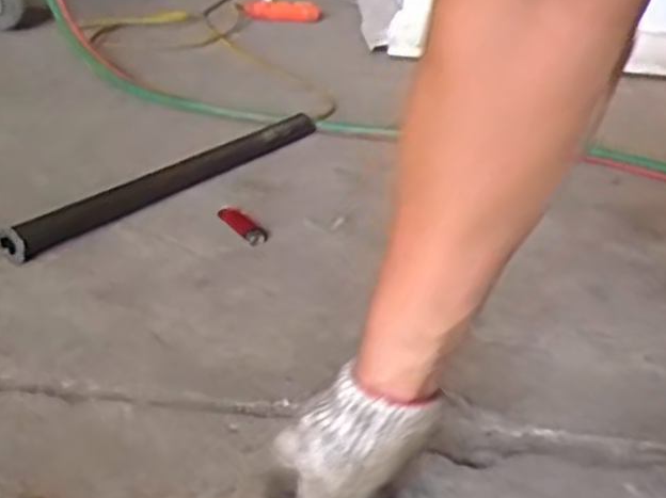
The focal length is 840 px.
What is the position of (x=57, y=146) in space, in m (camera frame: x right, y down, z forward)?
(-0.360, -0.134, 1.097)

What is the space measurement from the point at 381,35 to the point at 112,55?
507 millimetres

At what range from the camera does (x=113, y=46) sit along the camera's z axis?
1.531 m

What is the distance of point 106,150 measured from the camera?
1.081 meters

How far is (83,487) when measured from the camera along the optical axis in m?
0.602

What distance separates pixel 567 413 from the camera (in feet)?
2.338

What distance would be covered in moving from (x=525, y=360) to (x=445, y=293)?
0.368 meters

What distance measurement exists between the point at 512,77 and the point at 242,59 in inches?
49.56

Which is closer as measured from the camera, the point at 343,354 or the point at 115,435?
the point at 115,435

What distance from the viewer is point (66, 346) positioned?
740mm

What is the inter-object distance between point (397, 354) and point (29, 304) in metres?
0.478

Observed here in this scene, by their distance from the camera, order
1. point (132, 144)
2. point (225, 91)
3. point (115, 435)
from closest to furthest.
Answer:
point (115, 435), point (132, 144), point (225, 91)

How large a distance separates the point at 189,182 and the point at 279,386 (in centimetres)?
39.3

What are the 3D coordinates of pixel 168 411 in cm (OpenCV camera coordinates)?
(-13.5, 13.3, 68.2)

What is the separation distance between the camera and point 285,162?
3.626ft

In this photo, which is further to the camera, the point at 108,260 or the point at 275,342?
the point at 108,260

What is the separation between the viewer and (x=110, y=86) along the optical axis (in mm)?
1334

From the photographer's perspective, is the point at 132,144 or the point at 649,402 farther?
the point at 132,144

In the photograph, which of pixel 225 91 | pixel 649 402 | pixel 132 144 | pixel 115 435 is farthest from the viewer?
pixel 225 91

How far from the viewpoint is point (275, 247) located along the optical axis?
36.38 inches

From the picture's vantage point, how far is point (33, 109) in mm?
1226

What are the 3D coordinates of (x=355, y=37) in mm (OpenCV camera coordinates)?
(45, -418, 1677)

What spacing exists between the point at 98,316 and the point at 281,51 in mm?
926
